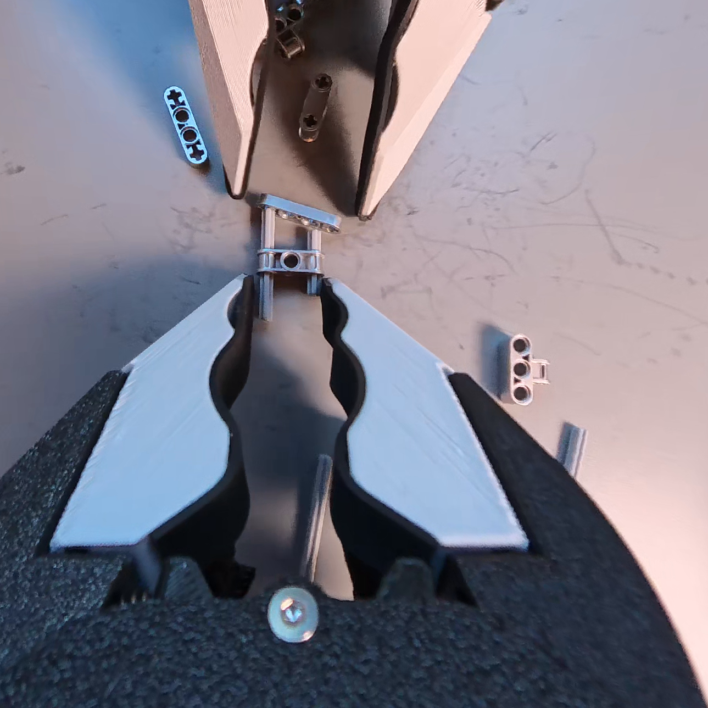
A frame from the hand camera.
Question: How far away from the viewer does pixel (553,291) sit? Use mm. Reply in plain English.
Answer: The scene depth at pixel (553,291) is 172 mm.

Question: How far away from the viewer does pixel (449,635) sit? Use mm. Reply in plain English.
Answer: The scene depth at pixel (449,635) is 54 mm.

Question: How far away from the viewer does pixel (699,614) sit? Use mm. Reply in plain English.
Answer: The scene depth at pixel (699,614) is 168 mm.

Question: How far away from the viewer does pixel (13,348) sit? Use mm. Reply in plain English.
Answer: The scene depth at pixel (13,348) is 132 mm.

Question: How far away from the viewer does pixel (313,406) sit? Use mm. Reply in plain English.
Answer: The scene depth at pixel (313,406) is 150 mm.

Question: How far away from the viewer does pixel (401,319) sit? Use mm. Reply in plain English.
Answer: The scene depth at pixel (401,319) is 160 mm.

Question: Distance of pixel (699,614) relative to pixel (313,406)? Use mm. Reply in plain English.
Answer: The vector from pixel (313,406) to pixel (699,614) has a length of 143 mm.

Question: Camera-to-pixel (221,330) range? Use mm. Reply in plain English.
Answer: In camera coordinates, pixel (221,330) has a depth of 104 mm.

